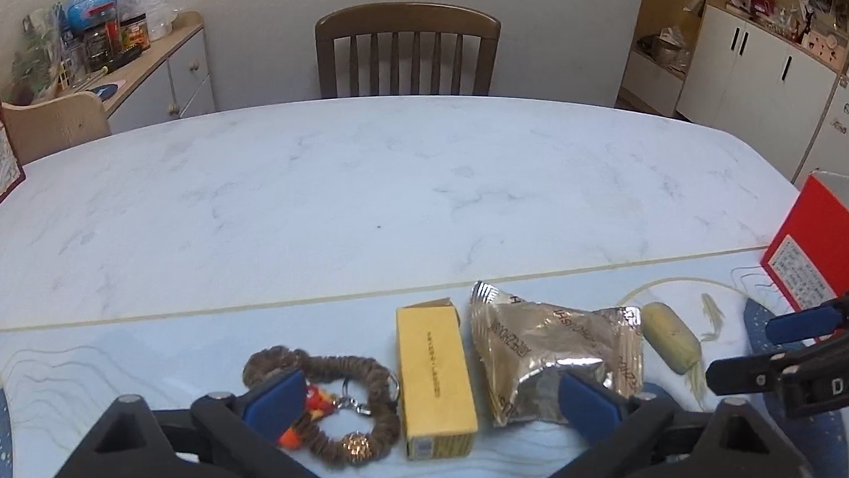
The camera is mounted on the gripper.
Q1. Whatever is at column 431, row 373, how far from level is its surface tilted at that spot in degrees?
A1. 1°.

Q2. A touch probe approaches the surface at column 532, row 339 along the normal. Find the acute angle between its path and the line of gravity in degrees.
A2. 24°.

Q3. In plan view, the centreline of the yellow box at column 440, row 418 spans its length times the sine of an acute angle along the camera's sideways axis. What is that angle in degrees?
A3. 8°.

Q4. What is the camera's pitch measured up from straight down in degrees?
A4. 49°.

